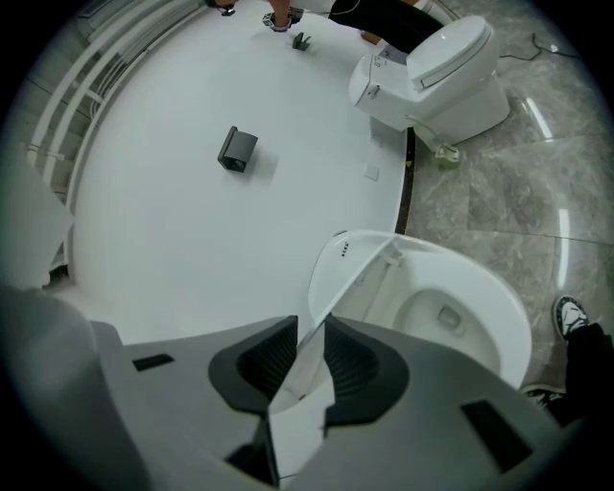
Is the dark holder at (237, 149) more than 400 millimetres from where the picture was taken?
Yes
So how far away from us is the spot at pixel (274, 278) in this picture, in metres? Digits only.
0.705
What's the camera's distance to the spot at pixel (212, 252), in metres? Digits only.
0.623
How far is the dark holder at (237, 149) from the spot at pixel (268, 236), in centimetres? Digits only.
41.5
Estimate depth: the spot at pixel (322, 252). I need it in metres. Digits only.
0.473
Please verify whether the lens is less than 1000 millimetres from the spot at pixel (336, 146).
Yes
